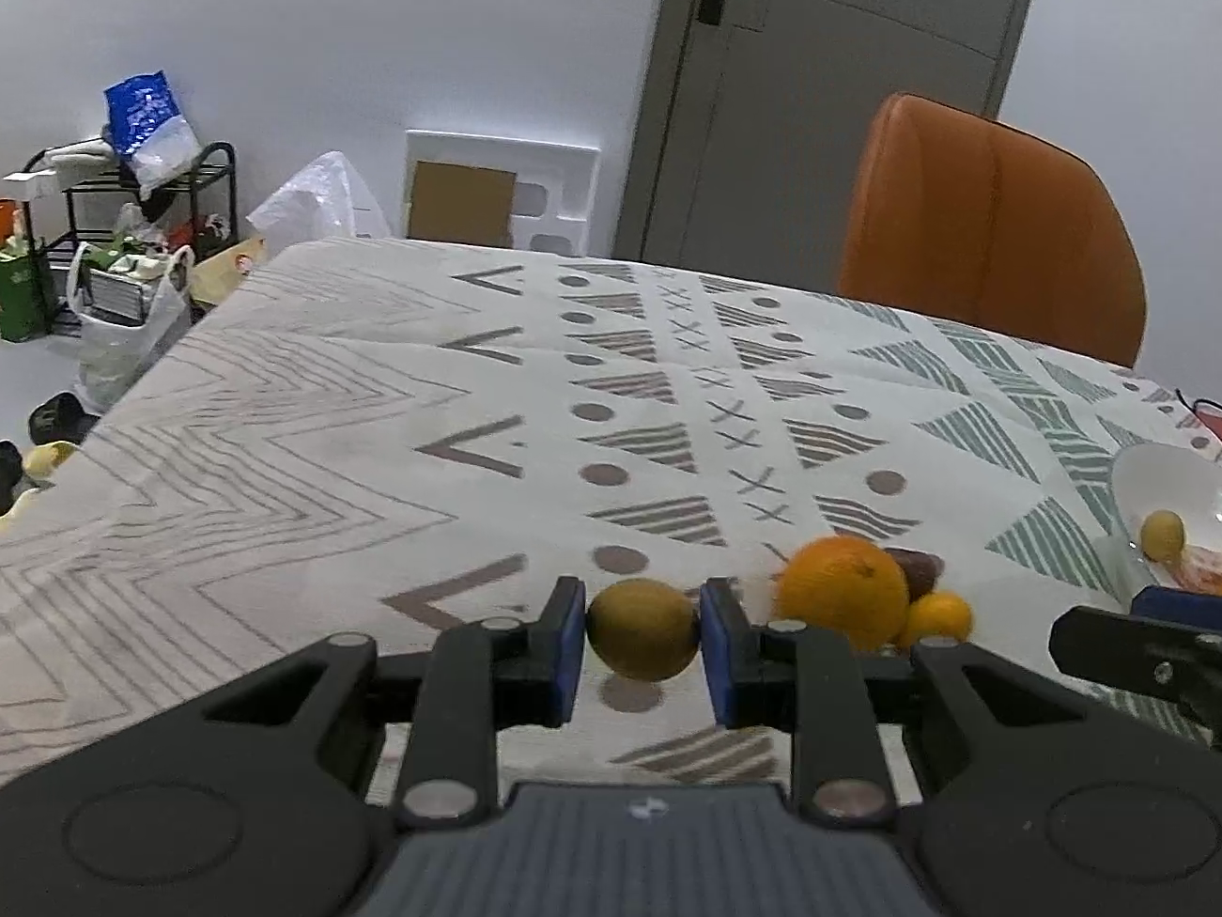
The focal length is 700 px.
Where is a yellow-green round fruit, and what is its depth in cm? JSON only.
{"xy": [642, 622], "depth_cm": 13.2}
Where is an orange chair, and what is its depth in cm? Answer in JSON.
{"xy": [993, 235], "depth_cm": 75.1}
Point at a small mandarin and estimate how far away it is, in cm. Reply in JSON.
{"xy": [938, 617], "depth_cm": 21.9}
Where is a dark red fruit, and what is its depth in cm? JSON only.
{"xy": [920, 568], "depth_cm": 23.6}
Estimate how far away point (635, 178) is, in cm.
160.1
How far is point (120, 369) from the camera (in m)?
1.232
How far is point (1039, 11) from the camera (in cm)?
130.4
